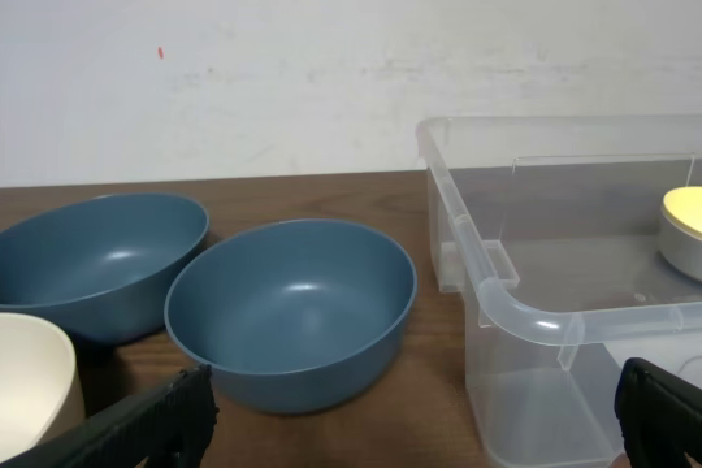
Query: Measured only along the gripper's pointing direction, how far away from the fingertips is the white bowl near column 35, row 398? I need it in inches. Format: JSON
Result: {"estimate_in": 4.7}
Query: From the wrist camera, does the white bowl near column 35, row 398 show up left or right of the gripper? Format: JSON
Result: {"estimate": "left"}
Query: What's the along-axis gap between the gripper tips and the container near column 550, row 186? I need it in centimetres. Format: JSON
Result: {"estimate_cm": 31.3}
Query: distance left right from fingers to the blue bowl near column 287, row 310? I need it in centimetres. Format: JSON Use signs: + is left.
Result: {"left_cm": 9.7}
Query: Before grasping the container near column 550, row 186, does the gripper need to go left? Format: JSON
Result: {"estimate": false}
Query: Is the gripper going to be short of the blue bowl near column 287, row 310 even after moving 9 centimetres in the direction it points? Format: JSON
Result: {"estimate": true}
